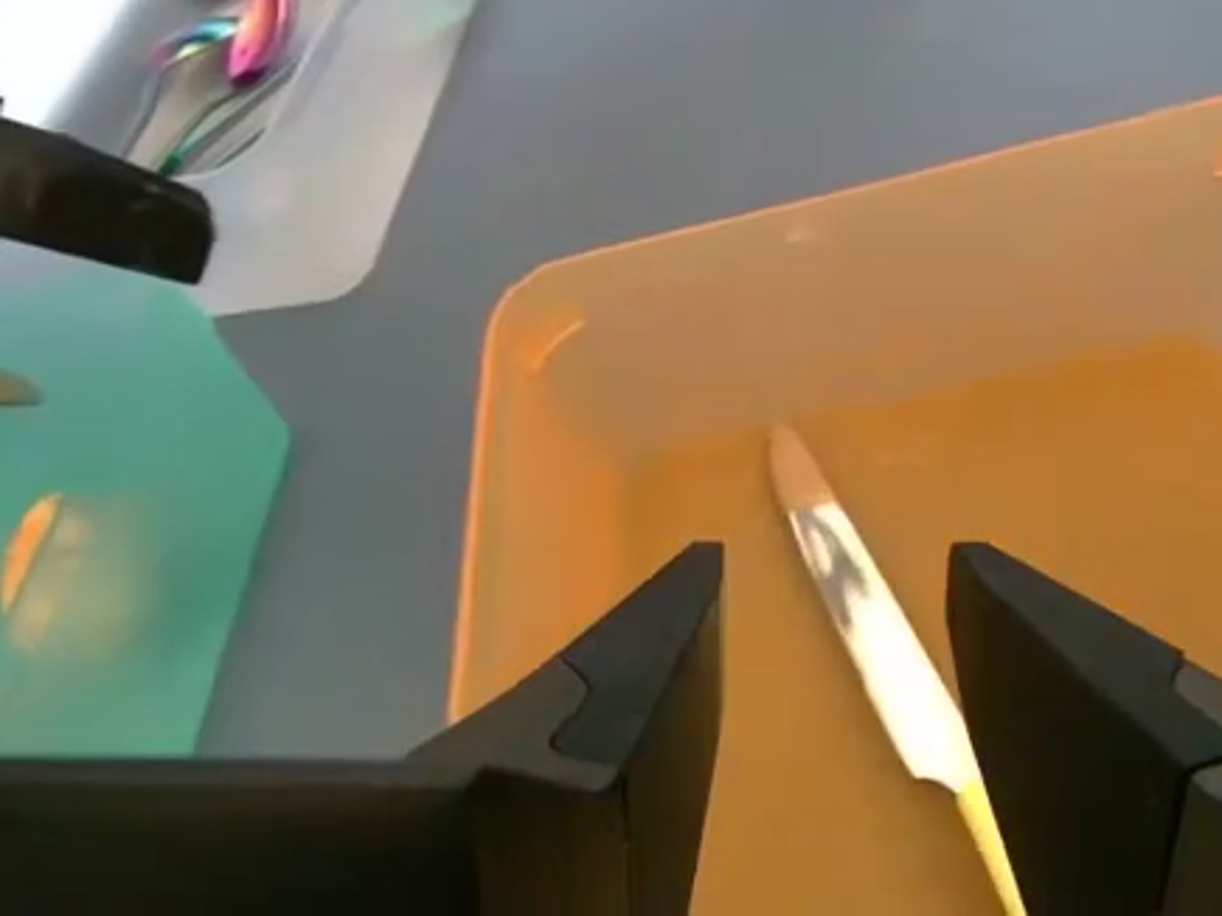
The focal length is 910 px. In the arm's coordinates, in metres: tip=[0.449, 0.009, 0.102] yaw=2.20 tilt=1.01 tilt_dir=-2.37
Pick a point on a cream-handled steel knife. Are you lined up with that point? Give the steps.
Cream-handled steel knife: at (914, 703)
Going straight down, the gripper lands at: (915, 806)
Offset right in the image ≈ 0.002 m
Offset up in the image ≈ 0.020 m
Image right, in the arm's axes = (cos(yaw), sin(yaw)) = (cos(2.20), sin(2.20)) = (-0.589, 0.808)
Image up, in the arm's axes = (-sin(yaw), cos(yaw)) = (-0.808, -0.589)
Move = offset right × image right + offset up × image up = 0.002 × (-0.589, 0.808) + 0.020 × (-0.808, -0.589) = (-0.017, -0.010) m
Target = tip + move = (0.449, 0.009) + (-0.017, -0.010) = (0.432, -0.001) m
Distance to move = √((-0.017)² + (-0.010)²) = 0.01972 m
Lined up (within 0.02 m)? 0.01972 < 0.02, so yes
